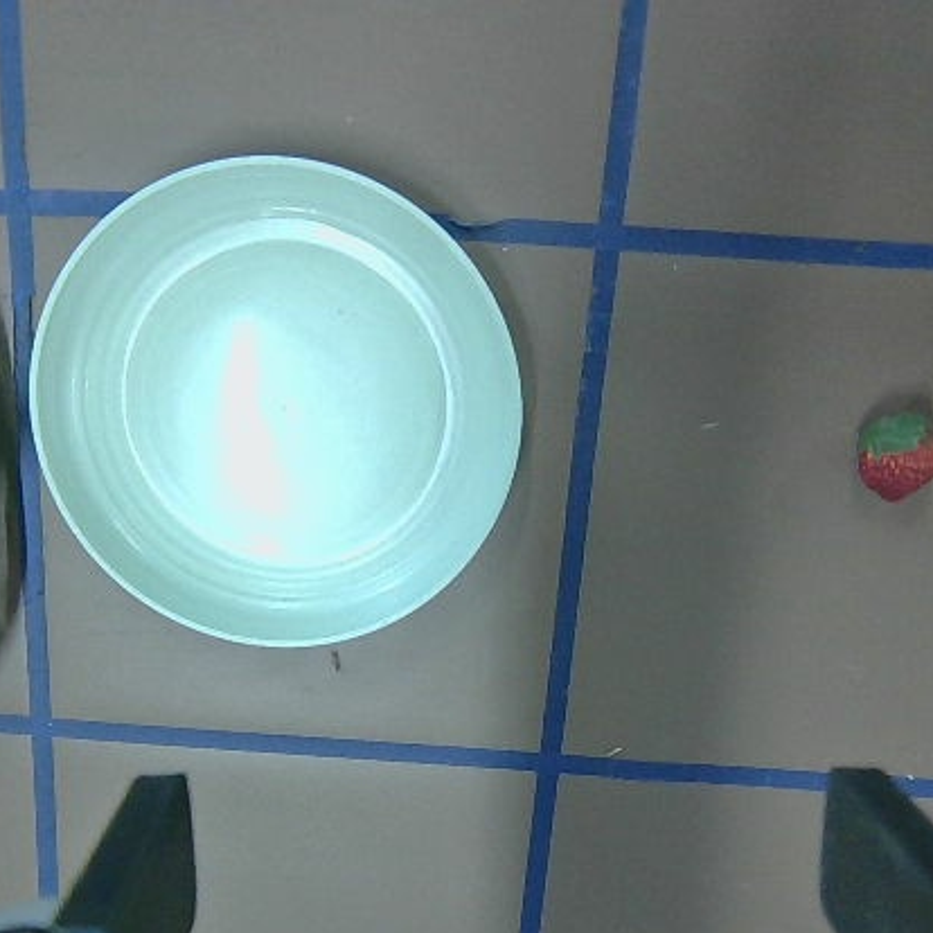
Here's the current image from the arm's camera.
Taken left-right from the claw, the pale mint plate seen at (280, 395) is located 0.080 m to the left.
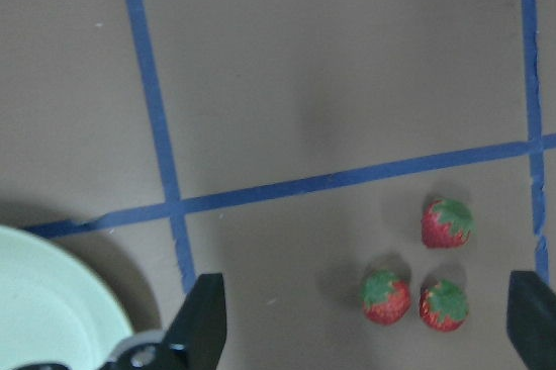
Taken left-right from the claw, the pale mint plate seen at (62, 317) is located 0.184 m to the left.
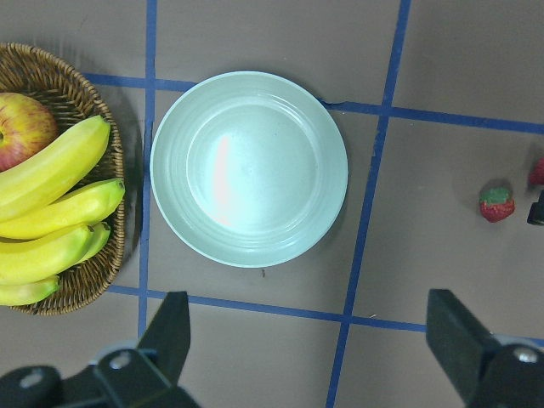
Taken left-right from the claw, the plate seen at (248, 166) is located 0.049 m to the left.
